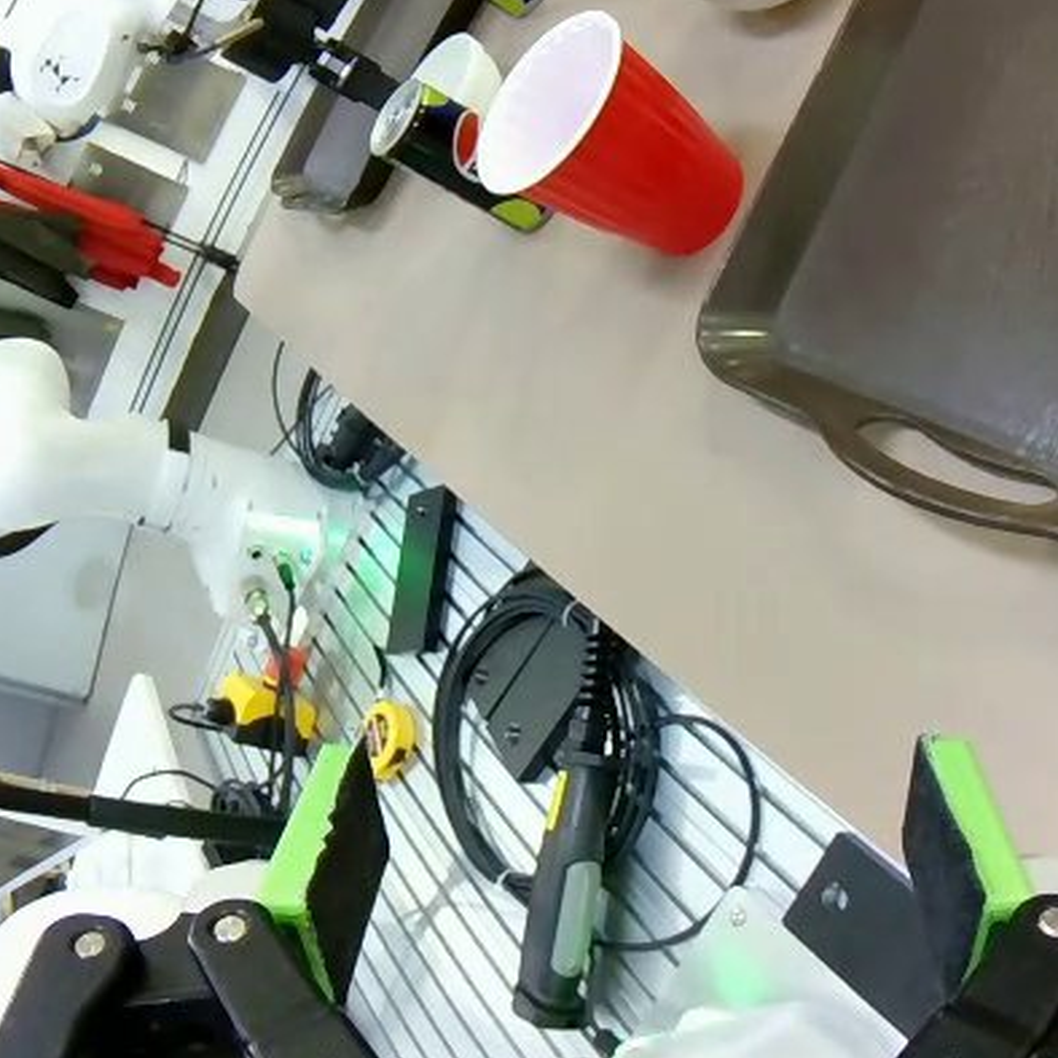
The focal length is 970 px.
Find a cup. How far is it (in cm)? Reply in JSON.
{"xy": [592, 132], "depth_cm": 39.6}
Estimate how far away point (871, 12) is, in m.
0.410
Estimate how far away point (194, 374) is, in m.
3.771
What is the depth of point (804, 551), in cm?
38.1
